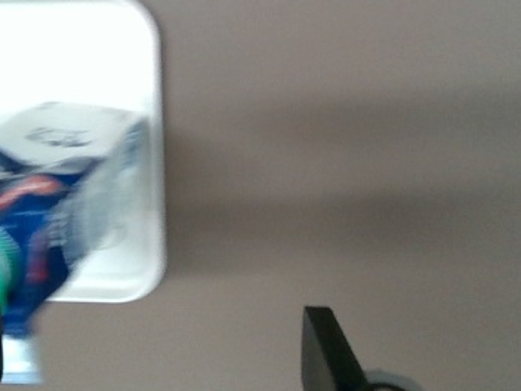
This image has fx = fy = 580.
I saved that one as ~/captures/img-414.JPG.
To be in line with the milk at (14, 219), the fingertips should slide 2.4 inches left.
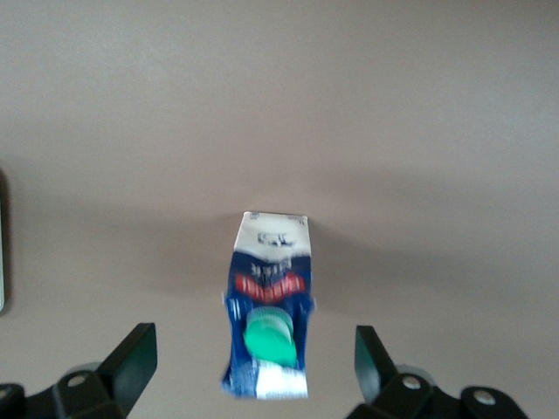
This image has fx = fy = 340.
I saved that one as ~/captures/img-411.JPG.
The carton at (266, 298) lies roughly 2.7 inches from the fingertips.
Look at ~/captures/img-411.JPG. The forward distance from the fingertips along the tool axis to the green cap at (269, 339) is 1.8 inches.
